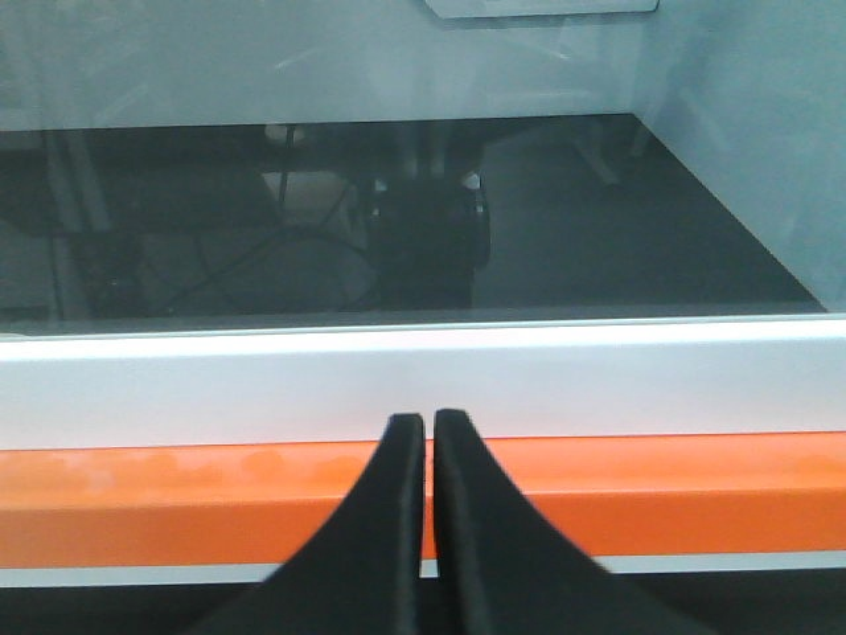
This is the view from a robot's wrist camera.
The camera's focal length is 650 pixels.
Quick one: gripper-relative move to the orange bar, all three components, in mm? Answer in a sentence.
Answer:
In the tool frame, the orange bar is offset from the fingertips by 79 mm to the right, 41 mm down and 43 mm forward.
